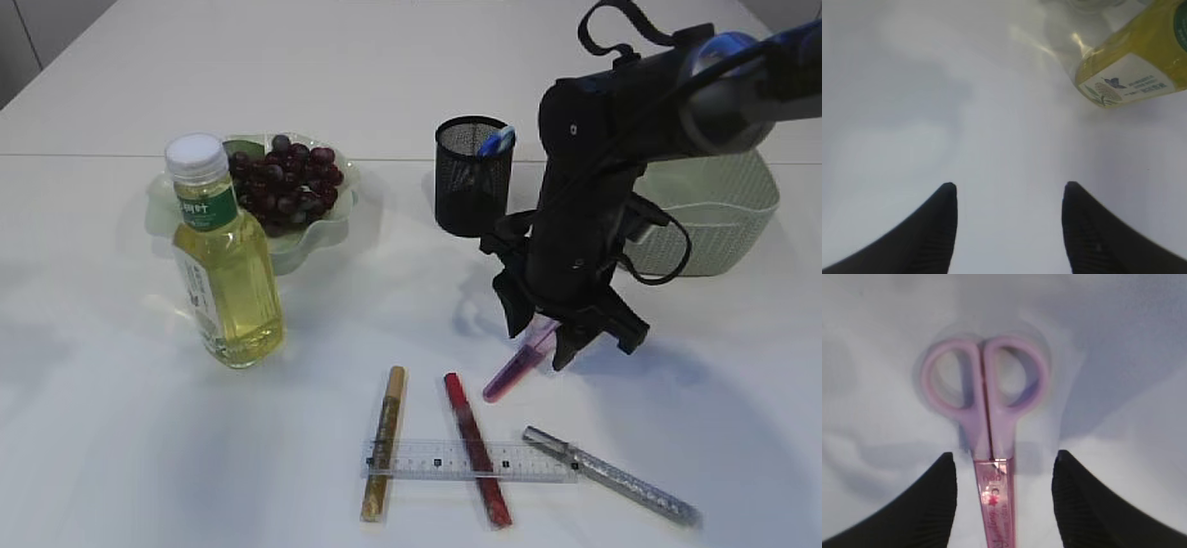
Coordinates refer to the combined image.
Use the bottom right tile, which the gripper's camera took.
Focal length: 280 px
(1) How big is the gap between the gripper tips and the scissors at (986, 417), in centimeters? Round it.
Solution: About 2 centimeters
